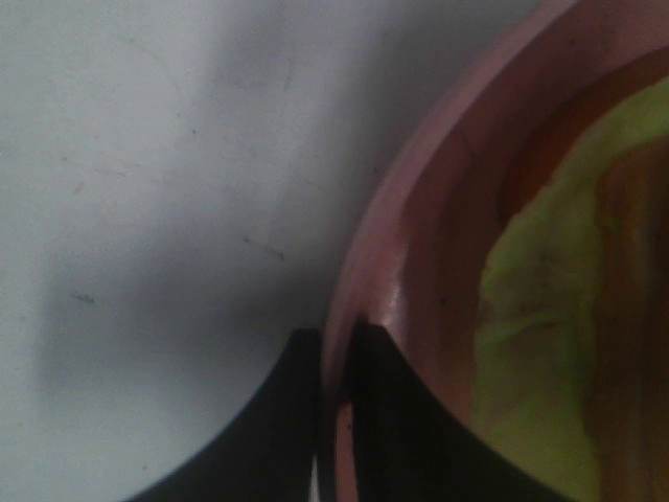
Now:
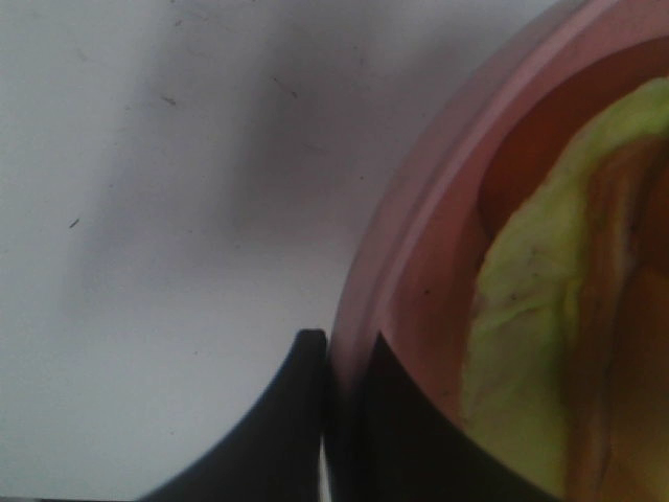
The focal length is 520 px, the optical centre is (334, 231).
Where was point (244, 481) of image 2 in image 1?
on the gripper
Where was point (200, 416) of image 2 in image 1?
out of view
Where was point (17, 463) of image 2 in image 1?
out of view
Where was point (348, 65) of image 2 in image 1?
[345, 201]
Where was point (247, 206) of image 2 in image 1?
[216, 429]
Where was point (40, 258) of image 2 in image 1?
out of view
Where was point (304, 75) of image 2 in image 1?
[272, 232]
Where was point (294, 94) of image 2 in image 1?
[260, 262]
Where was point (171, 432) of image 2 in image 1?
out of view
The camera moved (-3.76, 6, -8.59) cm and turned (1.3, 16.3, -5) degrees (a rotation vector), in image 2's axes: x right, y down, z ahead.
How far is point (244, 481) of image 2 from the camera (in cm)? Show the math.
Match in image 1: it moves with the camera, so can't triangulate
Estimated depth ≈ 6.3 cm
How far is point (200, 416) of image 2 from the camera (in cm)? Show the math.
Match in image 1: out of view, so can't triangulate
Estimated depth ≈ 22.6 cm
